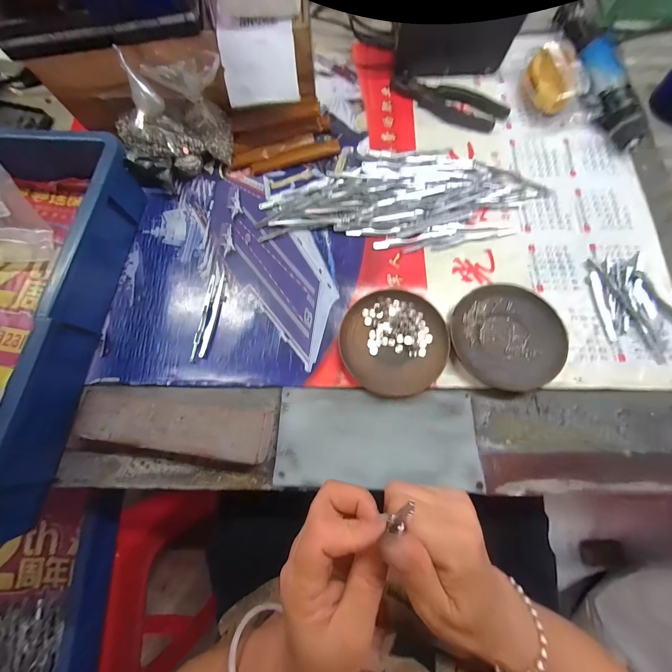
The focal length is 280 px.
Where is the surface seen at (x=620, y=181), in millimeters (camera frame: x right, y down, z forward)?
(366, -199, 364)

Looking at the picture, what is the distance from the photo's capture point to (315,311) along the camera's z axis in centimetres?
33.2

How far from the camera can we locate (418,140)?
397 millimetres

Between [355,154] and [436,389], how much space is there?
1.090ft

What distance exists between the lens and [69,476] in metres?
0.29

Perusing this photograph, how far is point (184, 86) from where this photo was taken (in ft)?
1.06

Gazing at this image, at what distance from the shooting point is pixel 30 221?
13.99 inches

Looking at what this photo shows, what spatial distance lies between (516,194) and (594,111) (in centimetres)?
16.4

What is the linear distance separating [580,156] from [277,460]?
54.1cm

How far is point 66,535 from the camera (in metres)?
0.43

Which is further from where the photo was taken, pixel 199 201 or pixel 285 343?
pixel 199 201

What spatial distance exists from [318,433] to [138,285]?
0.29 metres

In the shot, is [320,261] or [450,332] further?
[320,261]

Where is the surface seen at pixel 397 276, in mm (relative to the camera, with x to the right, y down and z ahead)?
(74, -72, 342)

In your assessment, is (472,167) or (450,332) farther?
(472,167)

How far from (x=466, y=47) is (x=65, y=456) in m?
0.72

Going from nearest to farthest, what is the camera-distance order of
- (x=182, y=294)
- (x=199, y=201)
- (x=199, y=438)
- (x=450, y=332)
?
(x=199, y=438), (x=450, y=332), (x=182, y=294), (x=199, y=201)

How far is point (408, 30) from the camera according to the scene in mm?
389

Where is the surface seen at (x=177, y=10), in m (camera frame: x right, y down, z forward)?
(-0.165, -0.339, 0.294)

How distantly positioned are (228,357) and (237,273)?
10.7 cm

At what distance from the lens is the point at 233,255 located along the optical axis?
1.176 feet

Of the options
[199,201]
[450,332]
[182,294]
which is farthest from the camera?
[199,201]

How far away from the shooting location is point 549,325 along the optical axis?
305mm
